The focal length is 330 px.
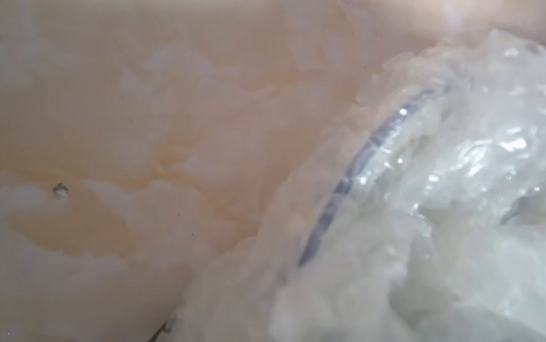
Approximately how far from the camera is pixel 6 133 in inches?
3.11

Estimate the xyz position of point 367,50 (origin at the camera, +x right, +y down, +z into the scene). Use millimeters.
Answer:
(37, -44, 121)

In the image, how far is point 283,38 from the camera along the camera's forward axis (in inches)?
4.13

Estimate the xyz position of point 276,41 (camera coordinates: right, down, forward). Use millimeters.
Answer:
(2, -40, 104)

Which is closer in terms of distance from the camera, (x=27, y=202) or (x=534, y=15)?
(x=27, y=202)

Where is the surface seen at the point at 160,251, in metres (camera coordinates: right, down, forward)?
(-0.032, 0.021, 0.098)

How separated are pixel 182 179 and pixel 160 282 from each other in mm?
28

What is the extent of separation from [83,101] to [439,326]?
9.4cm

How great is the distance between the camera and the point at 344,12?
0.373 feet

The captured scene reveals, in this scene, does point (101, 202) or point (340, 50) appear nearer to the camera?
point (101, 202)

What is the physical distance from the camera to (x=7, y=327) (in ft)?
0.278

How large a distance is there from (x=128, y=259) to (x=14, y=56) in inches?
2.10

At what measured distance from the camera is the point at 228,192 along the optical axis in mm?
104

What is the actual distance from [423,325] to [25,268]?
9.1 cm

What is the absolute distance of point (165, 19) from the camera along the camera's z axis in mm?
90

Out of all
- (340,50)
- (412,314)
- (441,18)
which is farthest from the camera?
(441,18)

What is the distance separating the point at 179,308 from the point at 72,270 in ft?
0.096

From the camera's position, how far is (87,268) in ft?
0.297

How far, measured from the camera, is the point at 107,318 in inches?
3.71

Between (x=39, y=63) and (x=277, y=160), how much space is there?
0.220 feet

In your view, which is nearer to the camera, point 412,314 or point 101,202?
point 412,314

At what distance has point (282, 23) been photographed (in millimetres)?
104

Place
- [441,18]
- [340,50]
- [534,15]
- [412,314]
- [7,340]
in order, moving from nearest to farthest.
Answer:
[412,314] < [7,340] < [340,50] < [441,18] < [534,15]
